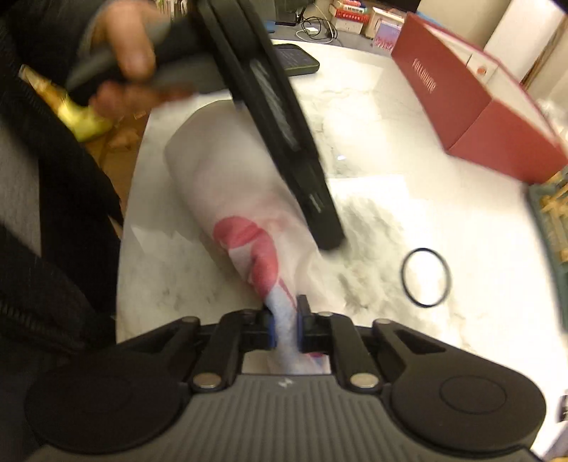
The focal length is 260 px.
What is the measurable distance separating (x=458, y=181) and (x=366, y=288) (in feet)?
0.690

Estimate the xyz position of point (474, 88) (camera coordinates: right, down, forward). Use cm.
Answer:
(20.9, -17.5, 20.1)

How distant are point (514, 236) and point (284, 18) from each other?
5.195 ft

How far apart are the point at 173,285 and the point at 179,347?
0.423 feet

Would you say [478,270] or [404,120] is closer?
[478,270]

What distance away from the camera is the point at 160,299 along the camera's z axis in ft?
0.593

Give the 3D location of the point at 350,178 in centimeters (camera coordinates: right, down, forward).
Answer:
(6.3, -6.7, 25.2)

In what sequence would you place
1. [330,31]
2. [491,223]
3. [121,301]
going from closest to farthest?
[121,301], [491,223], [330,31]

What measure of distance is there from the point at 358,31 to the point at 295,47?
57.11 inches

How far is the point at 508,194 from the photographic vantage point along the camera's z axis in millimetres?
306

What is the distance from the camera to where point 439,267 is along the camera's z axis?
231mm

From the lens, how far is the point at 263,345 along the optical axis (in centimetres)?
9.9

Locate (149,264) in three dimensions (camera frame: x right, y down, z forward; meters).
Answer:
(-0.108, 0.015, 0.189)

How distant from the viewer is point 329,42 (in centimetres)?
111.1

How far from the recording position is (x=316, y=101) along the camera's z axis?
0.293 m

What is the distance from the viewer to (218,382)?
0.054 meters

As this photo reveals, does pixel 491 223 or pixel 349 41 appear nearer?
pixel 491 223

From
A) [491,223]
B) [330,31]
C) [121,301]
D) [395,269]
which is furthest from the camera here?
[330,31]

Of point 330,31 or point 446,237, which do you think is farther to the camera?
point 330,31

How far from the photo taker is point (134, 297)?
177 mm

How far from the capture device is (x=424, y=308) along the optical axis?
0.212m

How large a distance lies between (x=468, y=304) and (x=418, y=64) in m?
0.337

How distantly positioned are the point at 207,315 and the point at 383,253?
0.513 feet
